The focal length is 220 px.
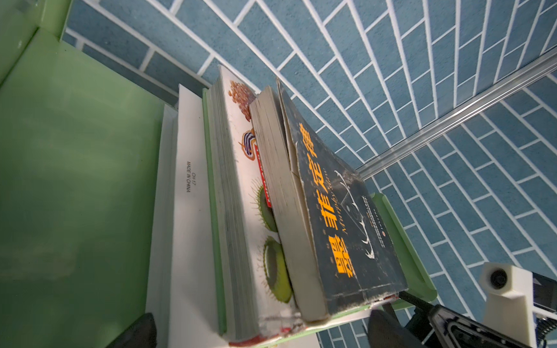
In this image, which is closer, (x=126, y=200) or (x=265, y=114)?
(x=126, y=200)

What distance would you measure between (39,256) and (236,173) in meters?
0.096

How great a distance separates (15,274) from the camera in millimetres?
74

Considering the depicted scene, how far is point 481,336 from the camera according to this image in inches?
6.46

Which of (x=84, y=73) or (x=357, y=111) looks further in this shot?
(x=357, y=111)

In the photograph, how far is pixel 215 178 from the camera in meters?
0.144

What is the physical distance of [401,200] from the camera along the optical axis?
0.670 metres

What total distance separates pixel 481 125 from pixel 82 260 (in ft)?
2.665

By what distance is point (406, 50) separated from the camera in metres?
0.419

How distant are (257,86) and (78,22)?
8.99 inches

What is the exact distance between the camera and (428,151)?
2.178 ft

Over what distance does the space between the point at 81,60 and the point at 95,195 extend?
10.6 cm

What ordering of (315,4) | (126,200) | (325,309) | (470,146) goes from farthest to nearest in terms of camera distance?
(470,146)
(315,4)
(126,200)
(325,309)

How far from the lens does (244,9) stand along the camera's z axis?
0.921ft

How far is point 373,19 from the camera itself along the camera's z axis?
352mm

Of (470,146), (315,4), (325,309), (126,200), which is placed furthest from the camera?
(470,146)

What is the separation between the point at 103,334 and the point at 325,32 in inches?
15.36

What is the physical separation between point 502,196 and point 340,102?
444 mm

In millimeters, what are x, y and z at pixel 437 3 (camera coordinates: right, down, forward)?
(233, -234, 368)

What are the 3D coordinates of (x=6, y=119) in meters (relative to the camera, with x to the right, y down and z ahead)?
(-0.137, -0.026, 0.102)

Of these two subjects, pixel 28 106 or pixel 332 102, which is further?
pixel 332 102

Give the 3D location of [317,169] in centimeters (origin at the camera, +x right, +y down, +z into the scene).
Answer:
(3.1, -0.2, 18.1)

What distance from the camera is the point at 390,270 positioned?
216 mm
